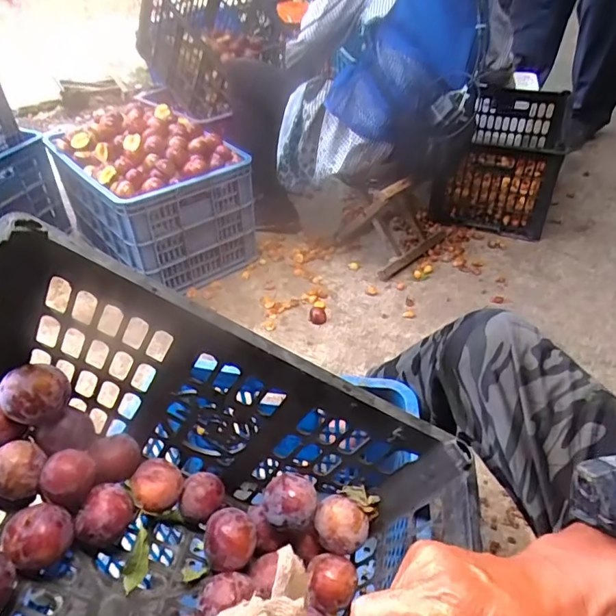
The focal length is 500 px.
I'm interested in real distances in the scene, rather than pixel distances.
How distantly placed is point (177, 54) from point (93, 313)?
1.372 m

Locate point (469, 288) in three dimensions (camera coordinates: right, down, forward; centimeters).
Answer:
(46.0, -5.6, 141.8)

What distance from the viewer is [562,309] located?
1330 millimetres

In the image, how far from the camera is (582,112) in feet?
7.015

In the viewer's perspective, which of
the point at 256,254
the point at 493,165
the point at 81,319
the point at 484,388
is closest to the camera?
the point at 81,319

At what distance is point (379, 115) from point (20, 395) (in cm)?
101.1

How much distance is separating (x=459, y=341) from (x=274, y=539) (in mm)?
315

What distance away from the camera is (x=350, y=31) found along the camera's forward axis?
1.129 meters

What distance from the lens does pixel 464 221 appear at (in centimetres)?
166.0

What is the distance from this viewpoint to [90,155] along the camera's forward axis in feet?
4.072

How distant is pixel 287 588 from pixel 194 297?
3.752ft

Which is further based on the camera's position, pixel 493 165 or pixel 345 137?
pixel 493 165

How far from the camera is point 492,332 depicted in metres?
0.551

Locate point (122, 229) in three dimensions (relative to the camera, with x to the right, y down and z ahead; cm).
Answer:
(-44.6, -18.8, 119.3)

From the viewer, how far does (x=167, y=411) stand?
1.767 feet

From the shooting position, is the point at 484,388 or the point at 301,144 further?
the point at 301,144

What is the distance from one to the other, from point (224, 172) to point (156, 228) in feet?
0.724

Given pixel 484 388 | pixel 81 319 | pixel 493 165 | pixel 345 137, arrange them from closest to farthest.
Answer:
pixel 81 319, pixel 484 388, pixel 345 137, pixel 493 165

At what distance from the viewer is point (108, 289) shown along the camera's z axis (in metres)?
0.444

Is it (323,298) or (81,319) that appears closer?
(81,319)

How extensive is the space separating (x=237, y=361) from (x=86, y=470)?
0.196 m

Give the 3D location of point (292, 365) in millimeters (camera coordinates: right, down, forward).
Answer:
(-15, 55, 470)

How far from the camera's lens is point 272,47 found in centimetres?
167.1
